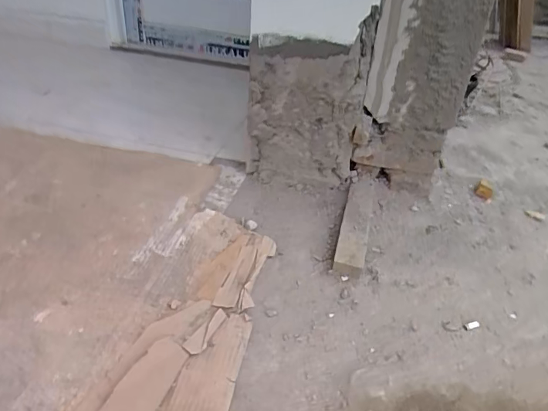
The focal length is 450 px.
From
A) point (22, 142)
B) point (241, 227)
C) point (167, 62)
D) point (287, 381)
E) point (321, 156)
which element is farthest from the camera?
point (167, 62)

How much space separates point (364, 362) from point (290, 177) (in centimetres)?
50.0

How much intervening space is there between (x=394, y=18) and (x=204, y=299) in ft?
2.011

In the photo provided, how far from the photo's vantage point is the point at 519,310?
31.87 inches

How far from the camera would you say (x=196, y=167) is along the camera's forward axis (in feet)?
3.626

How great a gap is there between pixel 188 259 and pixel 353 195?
16.14 inches

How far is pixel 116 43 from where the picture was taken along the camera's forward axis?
1.828m

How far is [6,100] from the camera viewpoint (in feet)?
4.543

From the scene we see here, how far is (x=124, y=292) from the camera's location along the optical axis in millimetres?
756

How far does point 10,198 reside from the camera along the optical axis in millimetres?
925

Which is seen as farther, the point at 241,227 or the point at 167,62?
the point at 167,62

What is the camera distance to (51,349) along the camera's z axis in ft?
2.140

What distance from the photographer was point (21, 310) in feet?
2.282

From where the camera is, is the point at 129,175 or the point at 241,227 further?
the point at 129,175

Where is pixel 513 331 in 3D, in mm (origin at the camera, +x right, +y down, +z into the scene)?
(412, 217, 765)

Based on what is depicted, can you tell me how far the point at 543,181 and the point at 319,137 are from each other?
606 mm

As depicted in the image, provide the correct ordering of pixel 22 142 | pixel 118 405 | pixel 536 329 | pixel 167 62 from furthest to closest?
1. pixel 167 62
2. pixel 22 142
3. pixel 536 329
4. pixel 118 405

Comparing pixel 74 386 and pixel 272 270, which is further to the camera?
pixel 272 270

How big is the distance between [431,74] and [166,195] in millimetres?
620

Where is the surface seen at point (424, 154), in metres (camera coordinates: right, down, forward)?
(0.339, -0.116, 1.004)

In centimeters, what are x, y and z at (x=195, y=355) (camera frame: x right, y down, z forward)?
(-11.8, 22.7, 67.3)

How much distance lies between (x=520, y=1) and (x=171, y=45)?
4.933 ft

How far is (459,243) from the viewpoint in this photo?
3.117ft
